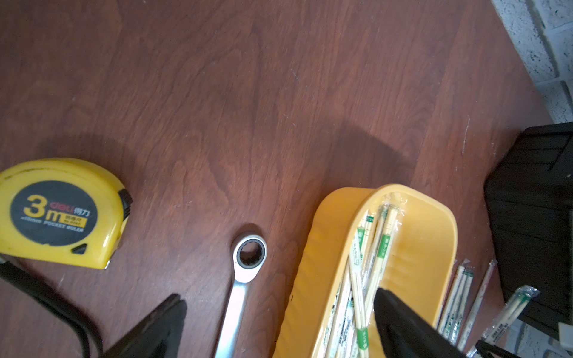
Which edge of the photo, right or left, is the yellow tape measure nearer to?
left
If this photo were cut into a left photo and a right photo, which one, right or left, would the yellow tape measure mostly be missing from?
right
